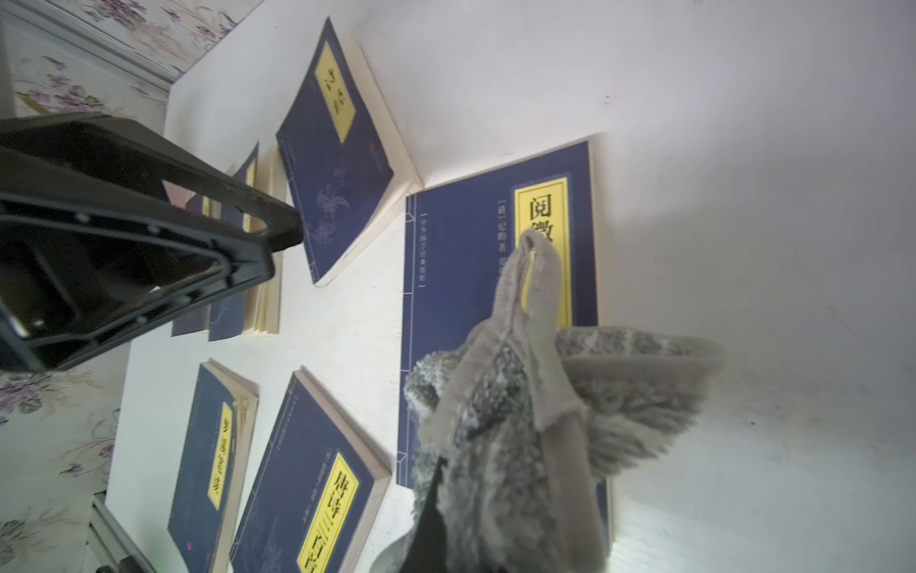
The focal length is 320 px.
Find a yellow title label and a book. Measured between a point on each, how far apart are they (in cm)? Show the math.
Yellow title label: at (224, 440), depth ≈ 33.1 cm
Book: at (322, 478), depth ≈ 24.9 cm
Difference across the image ≈ 13.6 cm
Depth difference = 33.1 − 24.9 = 8.2 cm
Distance = √(difference across the image² + depth difference²) = √(13.6² + 8.2²) = 15.9 cm
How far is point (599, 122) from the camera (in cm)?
17.7
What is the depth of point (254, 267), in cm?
11.8
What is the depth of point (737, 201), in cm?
14.1
